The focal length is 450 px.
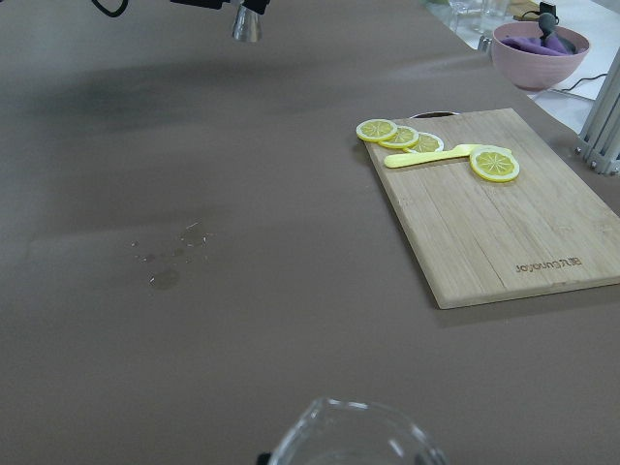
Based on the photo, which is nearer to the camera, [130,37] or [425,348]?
[425,348]

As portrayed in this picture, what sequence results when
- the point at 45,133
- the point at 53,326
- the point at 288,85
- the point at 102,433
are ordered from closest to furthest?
the point at 102,433 < the point at 53,326 < the point at 45,133 < the point at 288,85

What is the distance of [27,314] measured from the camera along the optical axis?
43.4cm

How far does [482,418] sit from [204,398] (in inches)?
8.89

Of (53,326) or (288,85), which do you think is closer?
(53,326)

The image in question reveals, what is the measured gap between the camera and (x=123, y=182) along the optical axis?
0.585 metres

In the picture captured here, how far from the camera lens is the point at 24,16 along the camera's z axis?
1057mm

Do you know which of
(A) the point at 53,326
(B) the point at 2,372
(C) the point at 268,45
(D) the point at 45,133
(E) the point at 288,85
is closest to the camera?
(B) the point at 2,372

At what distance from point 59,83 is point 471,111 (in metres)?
0.711

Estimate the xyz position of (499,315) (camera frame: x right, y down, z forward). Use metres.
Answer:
(0.180, 0.081, 0.429)

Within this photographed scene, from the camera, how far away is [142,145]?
0.648 metres

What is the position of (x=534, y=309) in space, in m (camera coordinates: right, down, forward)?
(0.216, 0.076, 0.433)

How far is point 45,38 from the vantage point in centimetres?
95.9

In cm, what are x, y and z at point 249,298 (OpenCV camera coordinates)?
(-6.1, 6.8, 44.6)

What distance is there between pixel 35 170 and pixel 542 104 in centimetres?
87.7

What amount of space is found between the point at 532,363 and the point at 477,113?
1.338 ft

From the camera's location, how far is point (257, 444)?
0.345m

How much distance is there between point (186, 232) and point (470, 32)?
3.408ft

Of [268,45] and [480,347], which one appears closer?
[480,347]

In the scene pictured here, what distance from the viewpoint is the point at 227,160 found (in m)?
0.619

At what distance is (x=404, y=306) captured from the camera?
438 mm

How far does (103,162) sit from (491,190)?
51.2 cm

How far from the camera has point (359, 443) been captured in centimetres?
34.0
